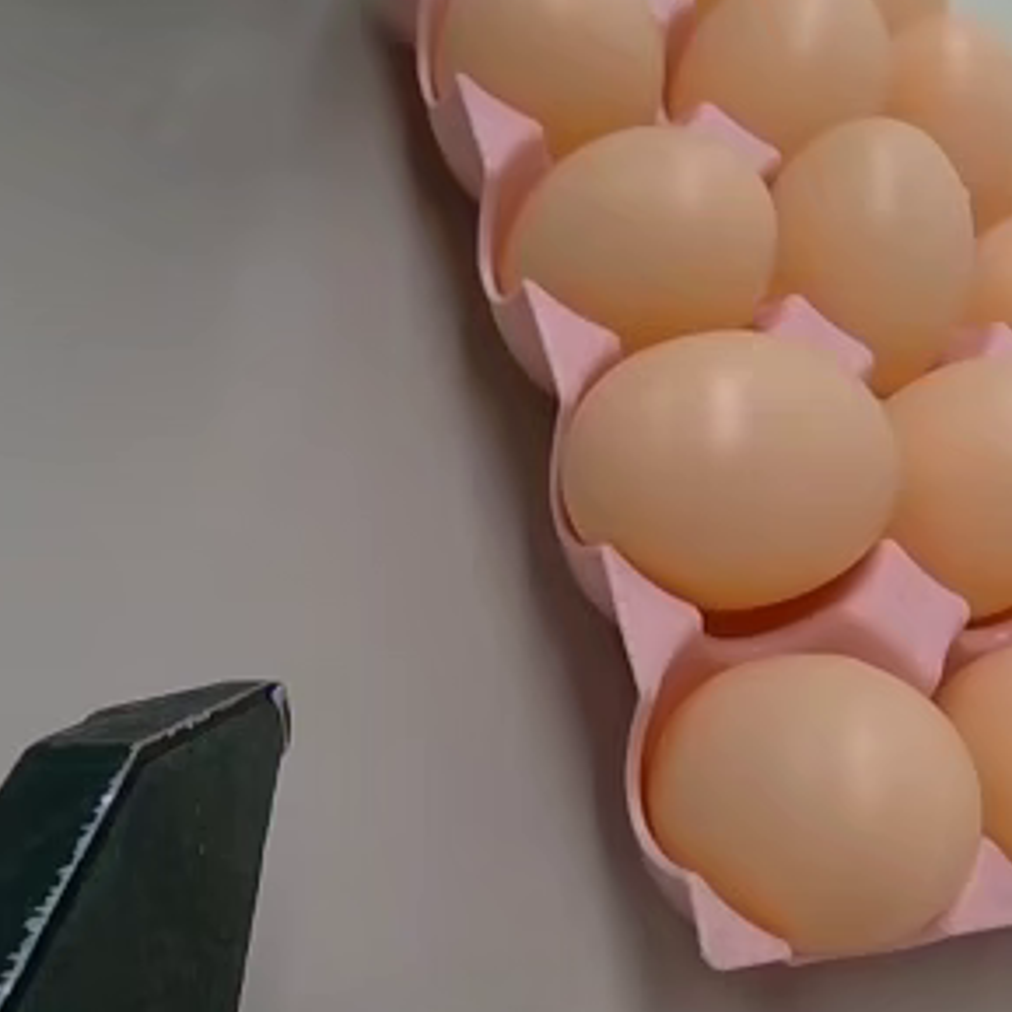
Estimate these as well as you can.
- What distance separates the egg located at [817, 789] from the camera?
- 0.169m
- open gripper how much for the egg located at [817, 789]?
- 0.042m
